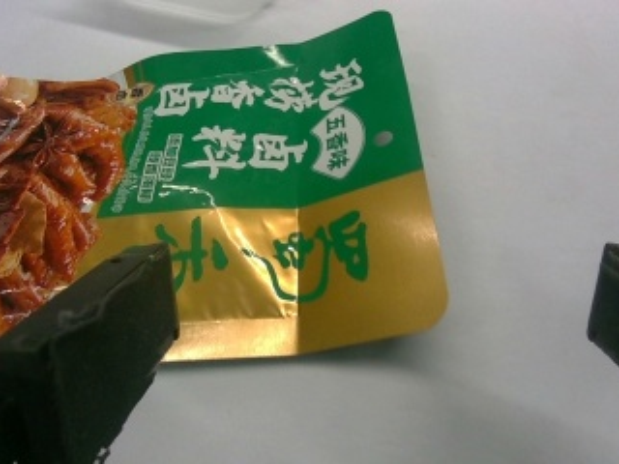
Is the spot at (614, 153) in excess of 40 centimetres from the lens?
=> No
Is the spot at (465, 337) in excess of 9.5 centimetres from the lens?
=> Yes
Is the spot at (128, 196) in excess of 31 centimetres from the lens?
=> No
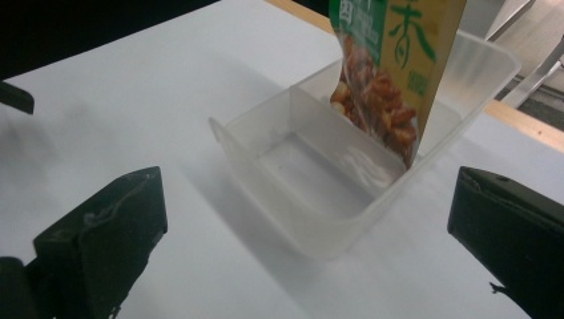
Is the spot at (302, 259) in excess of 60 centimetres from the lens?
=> No
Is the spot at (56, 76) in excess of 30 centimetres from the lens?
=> Yes
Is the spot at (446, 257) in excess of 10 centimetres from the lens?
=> Yes
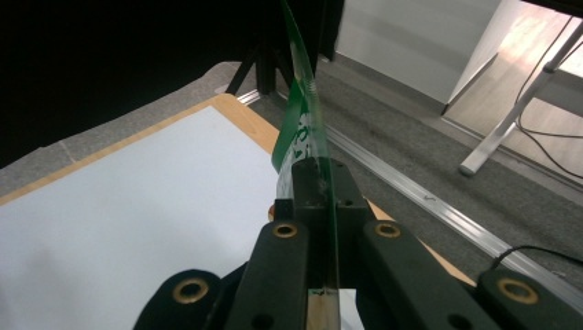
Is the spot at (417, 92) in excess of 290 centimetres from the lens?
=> No
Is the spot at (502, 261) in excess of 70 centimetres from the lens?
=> Yes
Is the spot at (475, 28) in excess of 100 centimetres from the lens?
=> Yes
